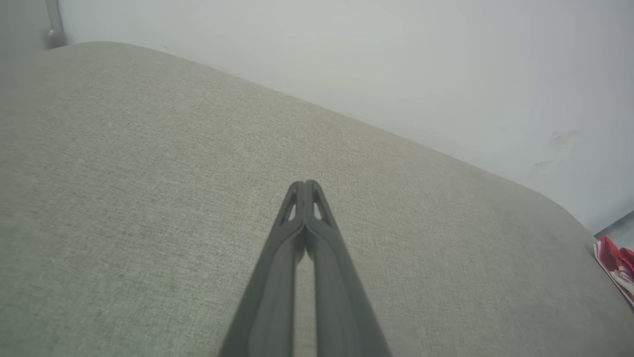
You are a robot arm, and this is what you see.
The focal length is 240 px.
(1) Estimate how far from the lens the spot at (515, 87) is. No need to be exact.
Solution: 0.60 m
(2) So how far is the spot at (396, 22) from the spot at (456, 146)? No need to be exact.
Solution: 0.39 m
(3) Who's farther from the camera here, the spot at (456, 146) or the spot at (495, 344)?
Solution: the spot at (456, 146)
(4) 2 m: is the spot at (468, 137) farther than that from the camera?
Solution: no
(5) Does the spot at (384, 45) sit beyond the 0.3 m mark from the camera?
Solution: yes
